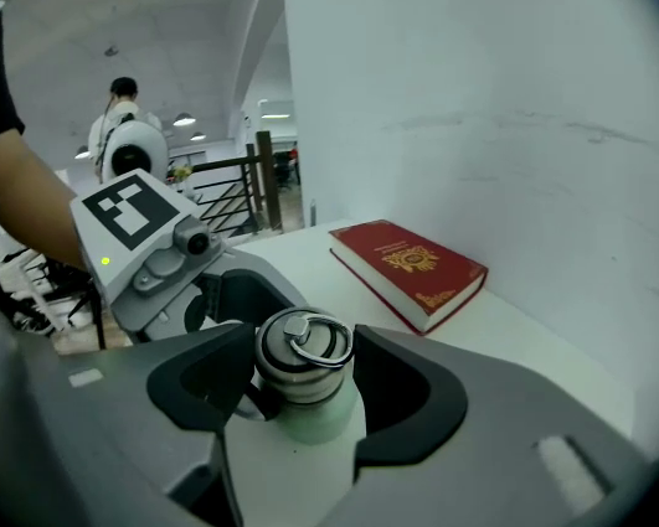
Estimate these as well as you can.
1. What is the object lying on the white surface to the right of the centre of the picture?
It is a red hardcover book with gold decoration.
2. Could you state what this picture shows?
The picture shows a close view from a gripper holding its jaws around a capped bottle, with a red and gold book on a white surface nearby.
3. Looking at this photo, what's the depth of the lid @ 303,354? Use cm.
8.6
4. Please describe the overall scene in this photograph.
A gripper with dark fingertips is positioned around a pale bottle that has a metallic cap with a ring, above a white surface beside a white wall. A red book with gold decoration lies on the surface, and a second device bearing a black and white square marker is visible on the left near a person's arm. In the background, a person with dark hair stands in an indoor space with ceiling lamps and a dark railing.
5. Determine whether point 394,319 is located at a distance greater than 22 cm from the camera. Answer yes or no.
Yes
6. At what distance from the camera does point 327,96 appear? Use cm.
48.1
